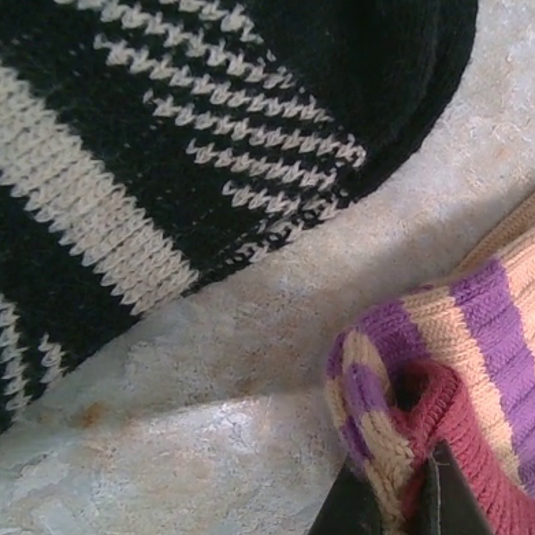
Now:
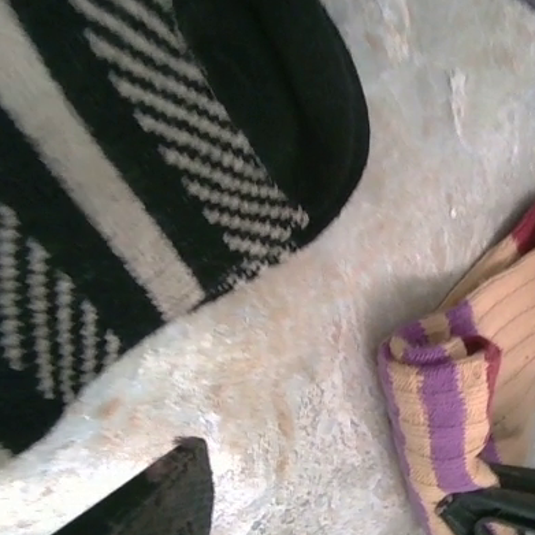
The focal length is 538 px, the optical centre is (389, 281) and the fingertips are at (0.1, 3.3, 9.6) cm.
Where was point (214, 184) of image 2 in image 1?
[201, 97]
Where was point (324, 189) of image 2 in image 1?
[392, 105]
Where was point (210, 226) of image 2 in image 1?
[198, 168]
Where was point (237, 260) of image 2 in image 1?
[249, 224]
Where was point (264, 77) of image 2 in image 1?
out of view
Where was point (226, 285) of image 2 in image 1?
[238, 257]
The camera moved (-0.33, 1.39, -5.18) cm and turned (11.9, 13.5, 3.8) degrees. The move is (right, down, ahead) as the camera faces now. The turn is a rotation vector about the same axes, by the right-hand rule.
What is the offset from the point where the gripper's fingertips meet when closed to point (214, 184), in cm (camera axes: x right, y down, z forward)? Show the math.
Match in image 1: (201, 97)
Lens distortion: small
With the camera's turn undone = (201, 97) rotated by (-11.9, -13.5, -3.8) degrees = (47, 219)
Shift in x = 47 - 214 = -167 px
Pixels from centre = 47 - 389 = -342 px
Depth = (focal length * move right - pixels from centre * move ahead) / shift = (538 * (-0.33) - (-342) * (-5.18)) / (-167) = (-177.54 - 1771.56) / (-167) = -1949.1 / (-167) = 11.7 cm
Right of the camera = (x - centre x) * depth / focal length = (214 - 389) * 11.7 / 538 = -3.8 cm
Down from the camera = (y - centre y) * depth / focal length = (184 - 281) * 11.7 / 538 = -2.1 cm
From the fingertips = (right, down, depth) - fingertips = (-3.8, -2.1, 11.7) - (0.1, 3.3, 9.6) = (-3.9, -5.4, 2.1) cm
Would the fingertips close on that exact spot? no
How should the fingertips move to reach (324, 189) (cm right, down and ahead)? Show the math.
Match in image 1: (392, 105)
Lens distortion: small
With the camera's turn undone = (392, 105) rotated by (-11.9, -13.5, -3.8) degrees = (257, 224)
Shift in x = 257 - 324 = -67 px
Pixels from centre = 257 - 389 = -132 px
Depth = (focal length * move right - pixels from centre * move ahead) / shift = (538 * (-0.33) - (-132) * (-5.18)) / (-67) = (-177.54 - 683.76) / (-67) = -861.3 / (-67) = 12.9 cm
Right of the camera = (x - centre x) * depth / focal length = (324 - 389) * 12.9 / 538 = -1.6 cm
Down from the camera = (y - centre y) * depth / focal length = (189 - 281) * 12.9 / 538 = -2.2 cm
From the fingertips = (right, down, depth) - fingertips = (-1.6, -2.2, 12.9) - (0.1, 3.3, 9.6) = (-1.7, -5.5, 3.3) cm
Would the fingertips close on that exact spot? no
